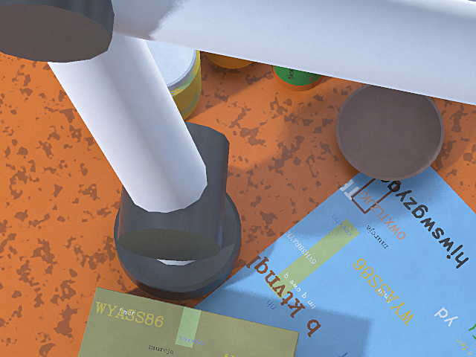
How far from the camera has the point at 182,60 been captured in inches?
65.94

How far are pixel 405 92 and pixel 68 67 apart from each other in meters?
0.57

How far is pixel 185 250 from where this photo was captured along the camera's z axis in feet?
5.18

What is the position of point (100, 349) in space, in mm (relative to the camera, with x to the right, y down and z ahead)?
(-124, 154, 1624)

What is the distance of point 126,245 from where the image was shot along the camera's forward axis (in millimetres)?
1577

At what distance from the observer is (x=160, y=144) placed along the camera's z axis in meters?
1.41

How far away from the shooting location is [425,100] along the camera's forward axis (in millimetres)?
1747

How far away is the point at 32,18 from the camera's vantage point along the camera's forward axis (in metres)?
1.14

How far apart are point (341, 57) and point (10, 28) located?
222 millimetres

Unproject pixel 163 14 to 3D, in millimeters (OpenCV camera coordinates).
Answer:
(-48, -107, 1173)

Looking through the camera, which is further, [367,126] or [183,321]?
[367,126]

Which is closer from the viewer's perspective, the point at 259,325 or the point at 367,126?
the point at 259,325

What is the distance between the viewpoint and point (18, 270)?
1.71 metres

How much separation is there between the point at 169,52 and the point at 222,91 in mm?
110

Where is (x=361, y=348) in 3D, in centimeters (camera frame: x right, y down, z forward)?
(11.5, 15.9, 168.2)

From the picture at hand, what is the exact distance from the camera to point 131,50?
1.27 m

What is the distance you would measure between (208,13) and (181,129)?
0.908 ft

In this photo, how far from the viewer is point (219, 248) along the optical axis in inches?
61.73

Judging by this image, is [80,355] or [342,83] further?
[342,83]

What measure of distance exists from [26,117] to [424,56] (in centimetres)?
63.9

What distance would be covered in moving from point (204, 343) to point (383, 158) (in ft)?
0.88
